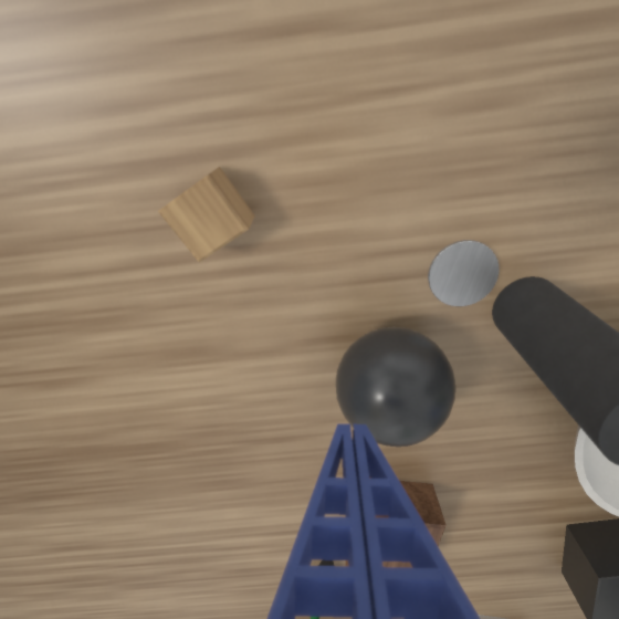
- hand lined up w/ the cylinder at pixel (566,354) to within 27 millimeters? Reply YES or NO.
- NO.
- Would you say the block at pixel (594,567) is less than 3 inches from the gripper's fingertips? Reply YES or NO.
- NO.
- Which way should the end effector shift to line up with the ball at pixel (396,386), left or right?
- Right.
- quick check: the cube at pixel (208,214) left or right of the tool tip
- Left.
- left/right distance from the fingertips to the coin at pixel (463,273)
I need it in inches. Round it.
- Right 2 inches.
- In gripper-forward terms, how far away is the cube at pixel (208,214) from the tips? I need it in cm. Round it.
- 4 centimeters.
